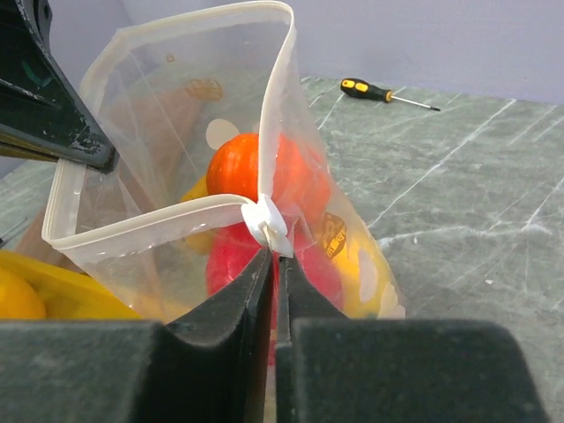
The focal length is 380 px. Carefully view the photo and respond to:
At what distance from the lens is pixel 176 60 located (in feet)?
0.807

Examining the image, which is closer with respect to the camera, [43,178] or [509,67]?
[509,67]

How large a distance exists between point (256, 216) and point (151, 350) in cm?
9.8

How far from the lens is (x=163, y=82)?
0.248 m

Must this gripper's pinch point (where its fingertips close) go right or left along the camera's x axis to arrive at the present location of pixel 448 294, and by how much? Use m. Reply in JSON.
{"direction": "right", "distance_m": 0.149}

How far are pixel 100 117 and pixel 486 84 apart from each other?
1.560 ft

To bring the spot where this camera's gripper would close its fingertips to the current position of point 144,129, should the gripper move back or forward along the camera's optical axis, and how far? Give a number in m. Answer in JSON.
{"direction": "forward", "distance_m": 0.093}

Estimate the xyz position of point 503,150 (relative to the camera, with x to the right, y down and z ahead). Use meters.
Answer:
(0.251, -0.069, 0.425)

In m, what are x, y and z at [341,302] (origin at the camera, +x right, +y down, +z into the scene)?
(0.028, 0.043, 0.180)

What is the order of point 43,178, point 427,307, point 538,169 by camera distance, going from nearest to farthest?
point 427,307, point 538,169, point 43,178

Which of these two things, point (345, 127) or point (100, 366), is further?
point (345, 127)

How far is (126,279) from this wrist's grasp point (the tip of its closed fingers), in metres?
0.070

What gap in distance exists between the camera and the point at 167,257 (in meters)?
0.168

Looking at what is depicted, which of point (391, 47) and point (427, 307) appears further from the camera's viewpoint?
point (391, 47)

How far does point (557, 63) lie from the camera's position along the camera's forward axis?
0.423m

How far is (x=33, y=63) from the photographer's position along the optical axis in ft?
0.623

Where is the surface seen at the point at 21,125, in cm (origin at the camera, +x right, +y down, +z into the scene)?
(-12.4, -4.1, 18.3)

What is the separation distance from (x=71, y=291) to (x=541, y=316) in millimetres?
449

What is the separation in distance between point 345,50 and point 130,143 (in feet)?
1.513

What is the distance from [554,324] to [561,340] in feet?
0.042

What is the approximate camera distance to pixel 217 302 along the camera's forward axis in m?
0.092

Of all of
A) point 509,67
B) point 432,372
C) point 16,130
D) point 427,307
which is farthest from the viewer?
point 509,67

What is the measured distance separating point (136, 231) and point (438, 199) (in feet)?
1.120

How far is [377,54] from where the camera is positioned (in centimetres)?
56.3

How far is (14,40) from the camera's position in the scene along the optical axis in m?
0.189

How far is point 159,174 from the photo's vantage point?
0.820ft

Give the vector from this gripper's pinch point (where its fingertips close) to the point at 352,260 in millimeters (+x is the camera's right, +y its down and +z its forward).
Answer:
(37, 6, 40)
